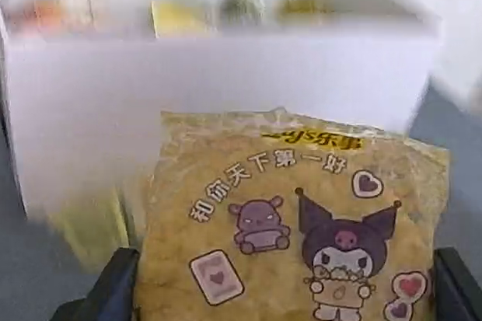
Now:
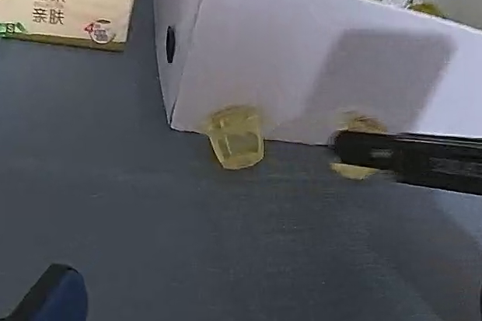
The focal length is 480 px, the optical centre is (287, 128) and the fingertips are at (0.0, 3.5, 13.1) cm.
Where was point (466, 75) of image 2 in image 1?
[350, 78]
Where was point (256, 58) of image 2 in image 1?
[91, 126]
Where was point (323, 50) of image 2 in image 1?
[171, 99]
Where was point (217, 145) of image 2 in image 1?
[72, 235]
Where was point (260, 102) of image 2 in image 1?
[114, 172]
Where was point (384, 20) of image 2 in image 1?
[230, 46]
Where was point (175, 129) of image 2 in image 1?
[29, 221]
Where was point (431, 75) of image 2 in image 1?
[306, 88]
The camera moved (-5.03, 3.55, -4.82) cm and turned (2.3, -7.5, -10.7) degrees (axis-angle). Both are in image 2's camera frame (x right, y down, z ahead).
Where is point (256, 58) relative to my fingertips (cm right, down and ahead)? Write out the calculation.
Same point in image 1: (91, 126)
Lens distortion: too large to triangulate
Depth ~ 29.2 cm
Right of the camera = (x - centre x) * depth / focal length = (256 - 287) * 29.2 / 480 = -1.9 cm
Down from the camera = (y - centre y) * depth / focal length = (58 - 128) * 29.2 / 480 = -4.3 cm
Offset = (right, down, depth) - fingertips = (-1.9, -4.3, 29.2) - (0.0, 3.5, 13.1) = (-1.9, -7.8, 16.1) cm
Between the fingers? no
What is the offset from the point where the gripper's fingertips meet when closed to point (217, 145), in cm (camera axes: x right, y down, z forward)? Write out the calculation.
Same point in image 1: (72, 235)
Lens distortion: too large to triangulate
Depth ~ 29.1 cm
Right of the camera = (x - centre x) * depth / focal length = (217 - 287) * 29.1 / 480 = -4.2 cm
Down from the camera = (y - centre y) * depth / focal length = (145 - 128) * 29.1 / 480 = 1.0 cm
Offset = (right, down, depth) - fingertips = (-4.2, 1.0, 29.1) - (0.0, 3.5, 13.1) = (-4.2, -2.5, 16.0) cm
Between the fingers? no
